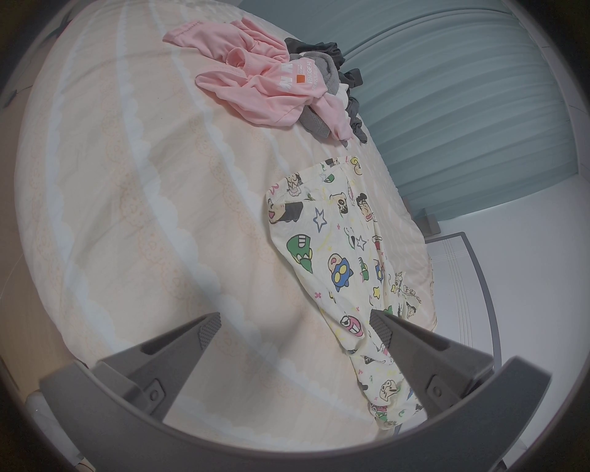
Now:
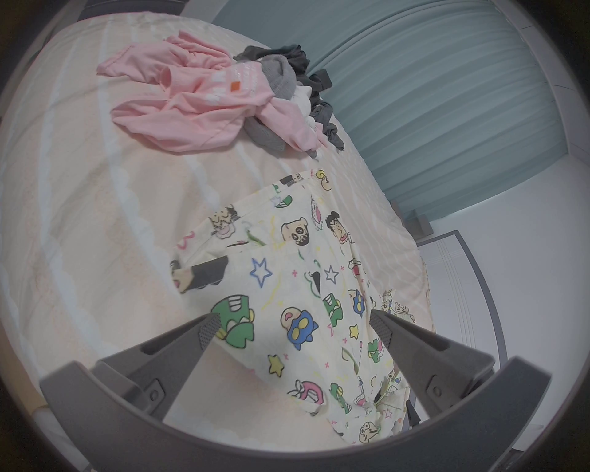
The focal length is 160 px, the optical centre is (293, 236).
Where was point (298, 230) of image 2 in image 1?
[340, 201]
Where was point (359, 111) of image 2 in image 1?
[380, 107]
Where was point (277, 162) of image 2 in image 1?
[320, 145]
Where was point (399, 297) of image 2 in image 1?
[407, 281]
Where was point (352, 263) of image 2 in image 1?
[374, 239]
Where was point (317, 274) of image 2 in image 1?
[353, 237]
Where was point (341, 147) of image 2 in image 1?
[364, 141]
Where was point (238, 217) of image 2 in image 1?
[301, 182]
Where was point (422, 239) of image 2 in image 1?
[429, 237]
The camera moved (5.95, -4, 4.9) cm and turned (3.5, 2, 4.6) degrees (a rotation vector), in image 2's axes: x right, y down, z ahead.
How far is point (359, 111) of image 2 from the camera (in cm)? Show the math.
Match in image 1: (380, 107)
Lens distortion: too large to triangulate
Estimated depth: about 102.9 cm
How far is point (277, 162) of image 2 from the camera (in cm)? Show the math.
Match in image 1: (320, 145)
Lens distortion: too large to triangulate
Estimated depth: about 25.6 cm
